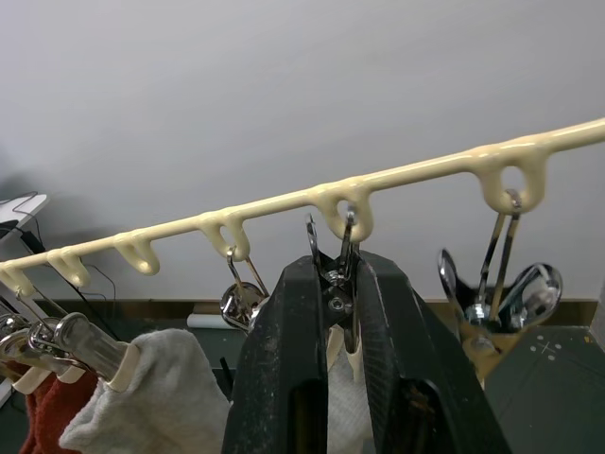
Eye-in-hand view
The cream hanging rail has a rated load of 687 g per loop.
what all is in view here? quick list A cream-coloured rail with loops, several metal clips, grey and reddish fabric items, black gripper fingers, a pale wall and a dark surface below.
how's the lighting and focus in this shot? Lighting is a bit dim with a plain grey backdrop, and the rail and middle clip are reasonably clear.
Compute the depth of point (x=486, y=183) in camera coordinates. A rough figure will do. about 99 mm
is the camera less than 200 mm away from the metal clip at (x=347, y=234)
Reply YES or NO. YES
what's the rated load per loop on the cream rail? It's rated for 687 g per loop.
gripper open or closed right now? Mostly closed, around a metal clip
